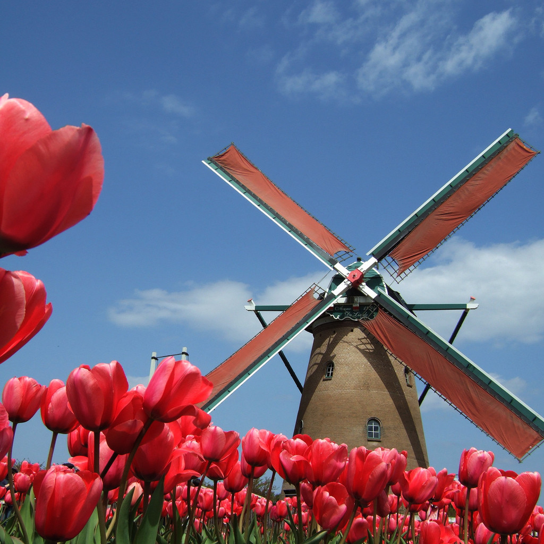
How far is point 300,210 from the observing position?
19.4 m

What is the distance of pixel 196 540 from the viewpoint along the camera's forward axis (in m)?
2.30

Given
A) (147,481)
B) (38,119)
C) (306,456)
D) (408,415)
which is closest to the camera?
(38,119)

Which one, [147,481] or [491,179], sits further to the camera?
[491,179]

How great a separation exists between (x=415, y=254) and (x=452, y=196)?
2.20m

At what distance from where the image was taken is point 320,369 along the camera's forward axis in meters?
17.9

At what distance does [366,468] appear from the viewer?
1.97 metres

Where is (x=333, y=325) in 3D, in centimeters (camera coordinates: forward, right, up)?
(1800, 210, -181)

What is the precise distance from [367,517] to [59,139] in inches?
122

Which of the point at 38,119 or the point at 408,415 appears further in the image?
the point at 408,415

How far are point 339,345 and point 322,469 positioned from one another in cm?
1580

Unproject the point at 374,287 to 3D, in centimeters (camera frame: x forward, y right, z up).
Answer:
(1722, 334, -51)

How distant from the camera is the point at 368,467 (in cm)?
197

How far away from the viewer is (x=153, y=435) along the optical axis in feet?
4.60

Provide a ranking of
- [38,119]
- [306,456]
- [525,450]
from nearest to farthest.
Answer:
1. [38,119]
2. [306,456]
3. [525,450]

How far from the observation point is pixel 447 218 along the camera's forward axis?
17.1 meters

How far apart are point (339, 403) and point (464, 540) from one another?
592 inches

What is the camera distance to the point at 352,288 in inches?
682

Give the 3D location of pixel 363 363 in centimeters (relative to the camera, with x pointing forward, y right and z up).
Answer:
(1722, 296, -298)

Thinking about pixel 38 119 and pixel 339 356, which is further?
pixel 339 356

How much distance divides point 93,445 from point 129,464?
36 cm

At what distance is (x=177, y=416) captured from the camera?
1.37m

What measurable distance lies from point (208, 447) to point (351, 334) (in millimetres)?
15993
